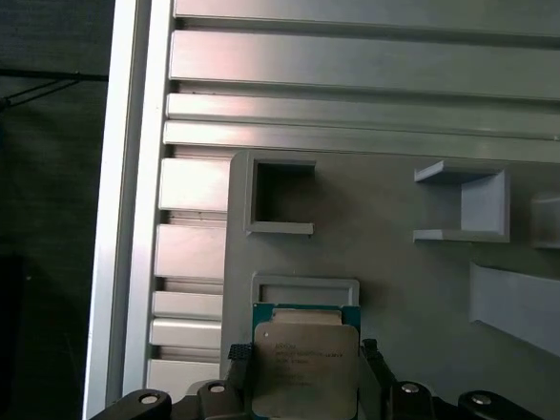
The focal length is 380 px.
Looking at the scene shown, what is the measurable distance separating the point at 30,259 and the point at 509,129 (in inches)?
48.30

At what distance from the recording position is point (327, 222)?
0.218m

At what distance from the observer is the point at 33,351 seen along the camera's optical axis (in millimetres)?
1063

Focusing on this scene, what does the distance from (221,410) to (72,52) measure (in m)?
1.308

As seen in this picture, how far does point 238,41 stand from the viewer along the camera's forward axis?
0.760ft

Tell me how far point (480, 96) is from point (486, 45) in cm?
3.6

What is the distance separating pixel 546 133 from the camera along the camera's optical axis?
22.6 centimetres

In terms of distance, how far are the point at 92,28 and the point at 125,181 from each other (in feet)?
3.768

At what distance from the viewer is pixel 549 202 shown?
20.6 centimetres

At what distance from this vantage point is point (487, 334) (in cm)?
21.4

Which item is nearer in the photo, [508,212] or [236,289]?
[508,212]

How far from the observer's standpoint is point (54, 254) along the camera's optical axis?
108.4 cm

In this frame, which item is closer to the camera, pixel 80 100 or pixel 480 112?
pixel 480 112

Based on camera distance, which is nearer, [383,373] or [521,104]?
[383,373]

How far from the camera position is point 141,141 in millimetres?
230

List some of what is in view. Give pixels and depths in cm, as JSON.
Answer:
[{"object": "cpu", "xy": [305, 371], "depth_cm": 15.1}]

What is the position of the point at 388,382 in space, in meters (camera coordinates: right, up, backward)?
(0.035, -0.055, -0.120)

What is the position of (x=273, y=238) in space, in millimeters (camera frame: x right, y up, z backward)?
(-4, -16, -218)
